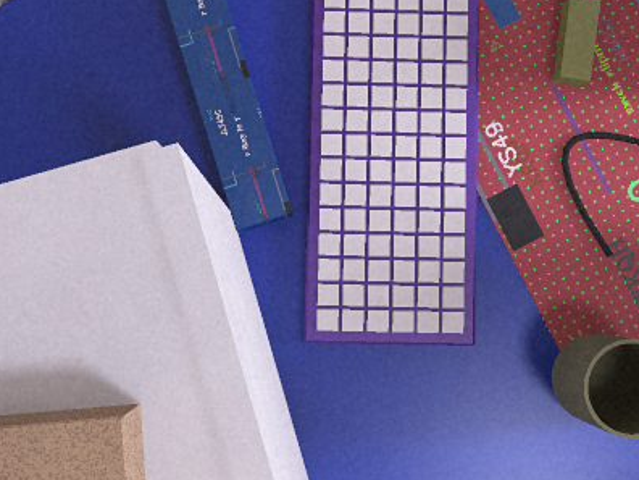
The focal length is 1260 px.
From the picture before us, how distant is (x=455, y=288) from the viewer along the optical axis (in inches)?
37.66

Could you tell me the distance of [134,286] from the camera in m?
0.507

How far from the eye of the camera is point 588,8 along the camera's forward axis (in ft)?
3.133

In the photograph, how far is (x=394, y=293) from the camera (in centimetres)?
95.5

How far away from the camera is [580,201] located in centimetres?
97.1

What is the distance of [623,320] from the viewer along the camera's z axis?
38.33 inches

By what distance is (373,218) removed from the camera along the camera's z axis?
37.70 inches

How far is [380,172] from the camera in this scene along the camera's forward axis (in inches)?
37.76
